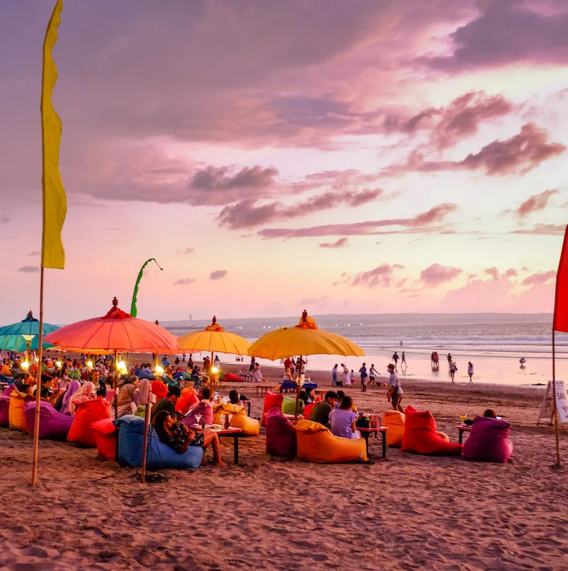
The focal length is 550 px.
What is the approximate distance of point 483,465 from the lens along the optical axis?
9648 millimetres

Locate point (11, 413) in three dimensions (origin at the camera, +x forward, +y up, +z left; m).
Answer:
(12.08, -2.79, 5.95)

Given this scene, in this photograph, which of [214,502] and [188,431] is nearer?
[214,502]

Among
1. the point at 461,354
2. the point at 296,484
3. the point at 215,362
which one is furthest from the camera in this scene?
the point at 461,354

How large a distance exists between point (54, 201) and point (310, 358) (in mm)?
47015

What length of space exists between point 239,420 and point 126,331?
3.87m

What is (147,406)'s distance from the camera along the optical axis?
24.9 ft

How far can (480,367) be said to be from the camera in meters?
42.2

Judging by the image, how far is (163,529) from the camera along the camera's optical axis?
19.0 feet

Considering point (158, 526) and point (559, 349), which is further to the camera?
point (559, 349)

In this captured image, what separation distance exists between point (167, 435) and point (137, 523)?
8.17 feet

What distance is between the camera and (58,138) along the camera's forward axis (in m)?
7.38

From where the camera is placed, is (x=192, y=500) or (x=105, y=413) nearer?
(x=192, y=500)

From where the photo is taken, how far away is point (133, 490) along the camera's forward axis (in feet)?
23.7

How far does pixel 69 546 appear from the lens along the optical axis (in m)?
5.17

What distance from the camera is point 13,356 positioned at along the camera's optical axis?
3612 cm

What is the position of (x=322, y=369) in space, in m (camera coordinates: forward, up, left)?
(40.75, -6.23, -2.82)

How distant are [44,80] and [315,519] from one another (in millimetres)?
6478

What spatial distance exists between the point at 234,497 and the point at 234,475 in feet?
4.13

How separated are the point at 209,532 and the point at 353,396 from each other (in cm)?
1914

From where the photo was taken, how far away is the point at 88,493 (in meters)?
6.91

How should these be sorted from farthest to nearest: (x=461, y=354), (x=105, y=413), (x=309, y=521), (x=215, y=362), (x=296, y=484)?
1. (x=461, y=354)
2. (x=215, y=362)
3. (x=105, y=413)
4. (x=296, y=484)
5. (x=309, y=521)

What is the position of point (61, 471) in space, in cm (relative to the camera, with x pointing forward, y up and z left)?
(802, -270, 323)
